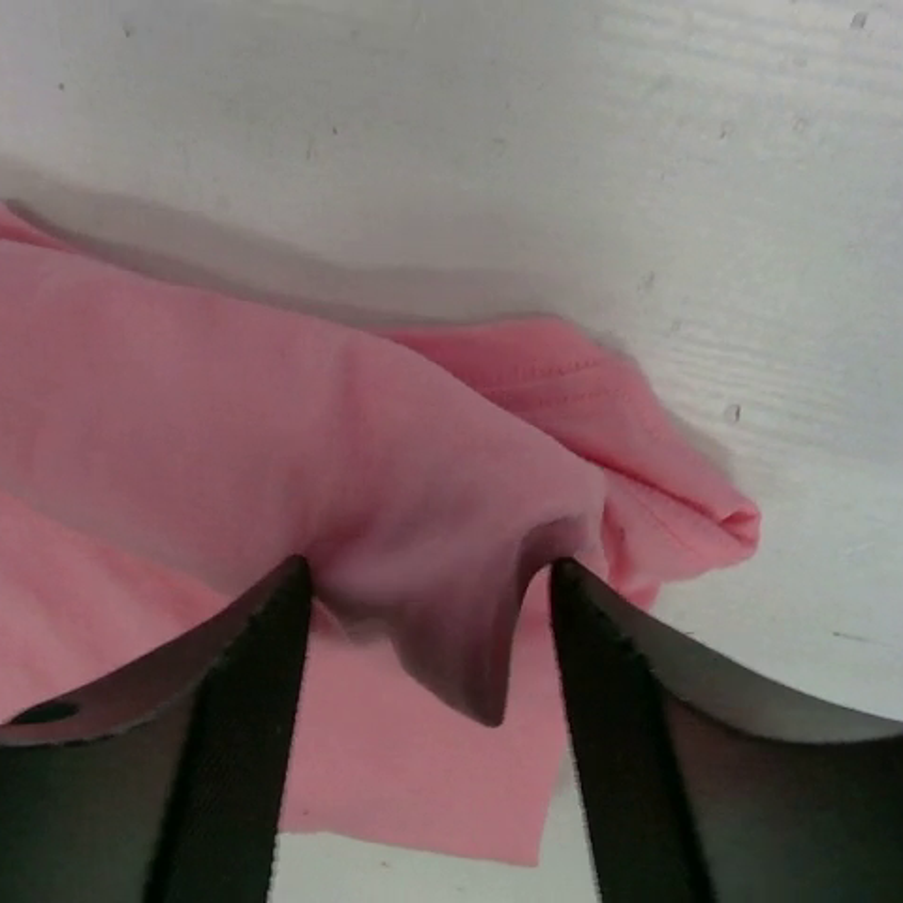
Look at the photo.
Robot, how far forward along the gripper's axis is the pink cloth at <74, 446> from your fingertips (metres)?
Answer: 0.017
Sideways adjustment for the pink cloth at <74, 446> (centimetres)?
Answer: left: 7.3
